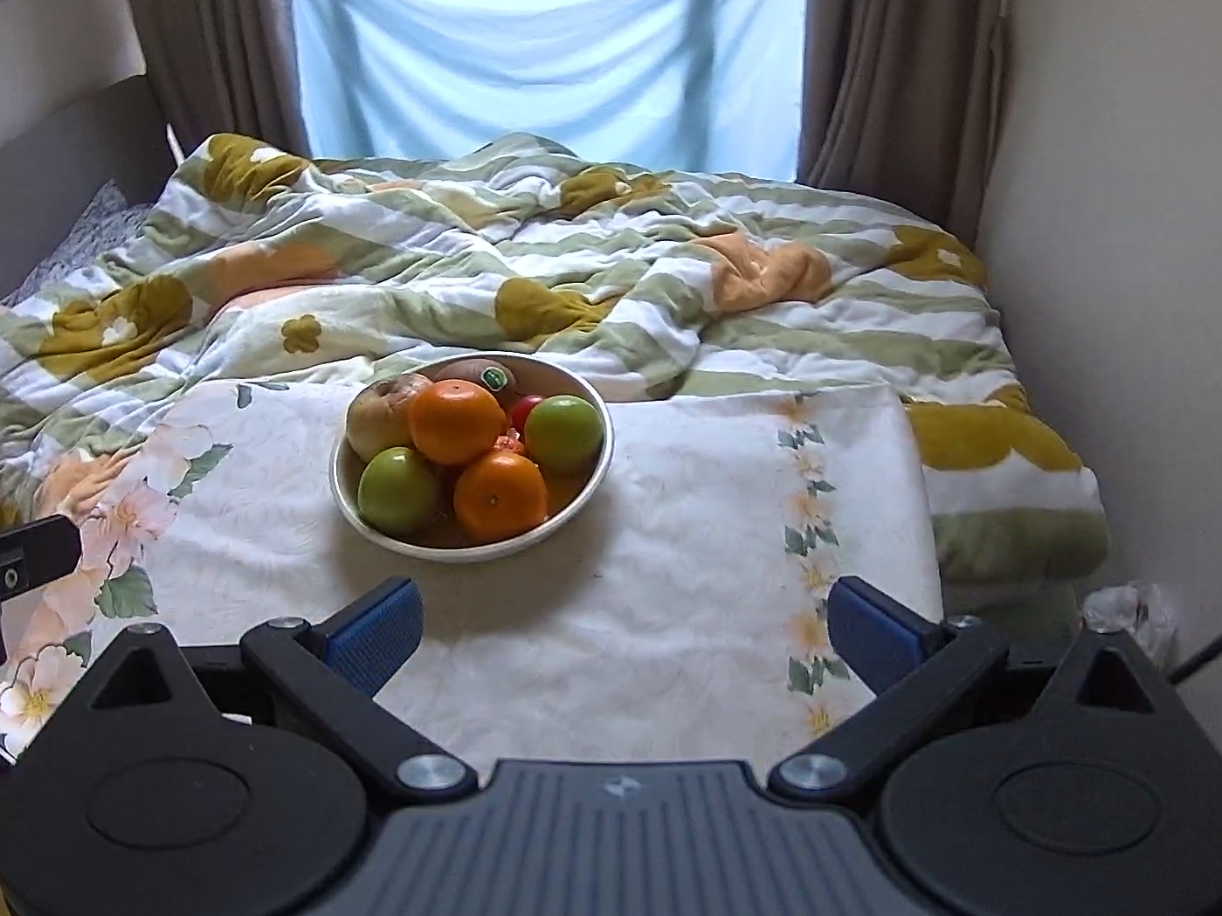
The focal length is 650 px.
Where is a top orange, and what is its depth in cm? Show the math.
Location: (459, 423)
Endpoints: (414, 444), (495, 397)
Span in pixels = sqrt((495 - 414)**2 + (444 - 397)**2) = 94 px
True span ~ 5.8 cm
Distance = focal length * true span / span in pixels = 650 * 5.8 / 94 = 40.1 cm
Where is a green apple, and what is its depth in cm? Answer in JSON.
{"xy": [400, 489], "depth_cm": 37.9}
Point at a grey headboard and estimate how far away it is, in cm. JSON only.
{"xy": [99, 131], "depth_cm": 109.5}
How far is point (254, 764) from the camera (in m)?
0.052
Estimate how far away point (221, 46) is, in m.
1.172
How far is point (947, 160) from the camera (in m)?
1.249
